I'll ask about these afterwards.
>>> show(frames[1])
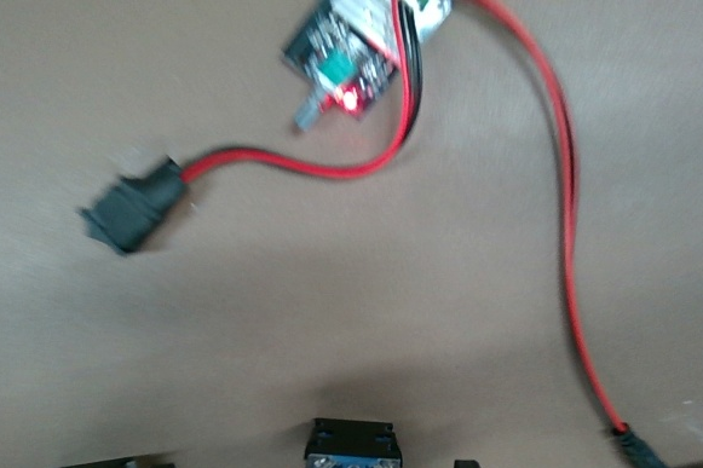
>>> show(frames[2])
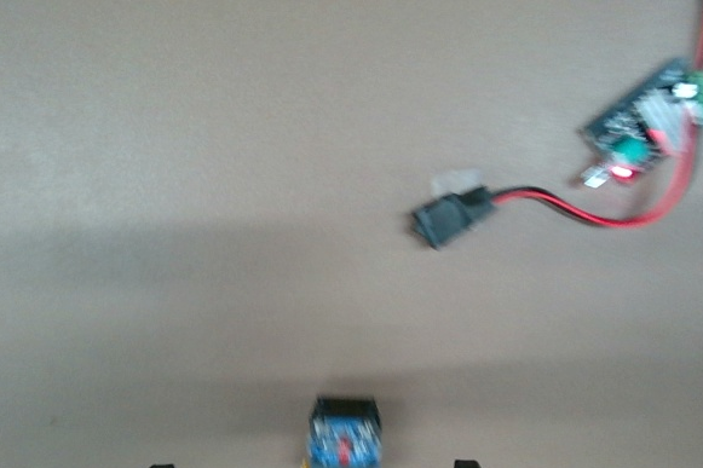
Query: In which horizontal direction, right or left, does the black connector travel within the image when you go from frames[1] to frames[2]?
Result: right
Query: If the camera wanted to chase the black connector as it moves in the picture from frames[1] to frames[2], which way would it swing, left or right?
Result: right
